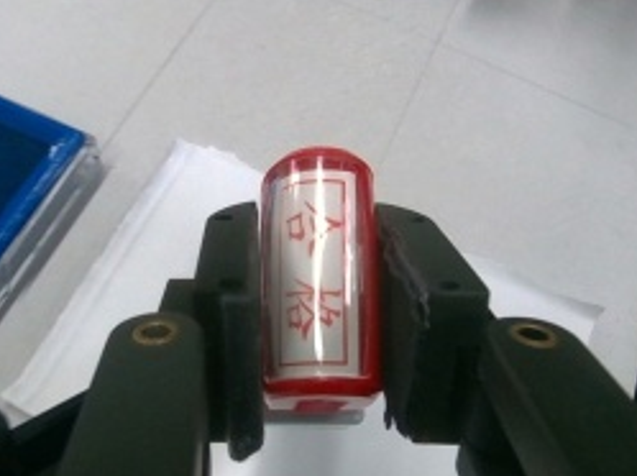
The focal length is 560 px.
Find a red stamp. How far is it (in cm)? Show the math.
Pixel: (318, 285)
Edge pixels: (316, 147), (322, 413)
Apparent span = √((322 - 316)² + (413 - 147)²) = 266 px
Actual span ≈ 4.8 cm
Depth = focal length × actual span / apparent span = 560 × 4.8 / 266 = 10.1 cm
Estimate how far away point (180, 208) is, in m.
0.188
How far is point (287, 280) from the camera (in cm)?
9.8
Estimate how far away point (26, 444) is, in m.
0.072
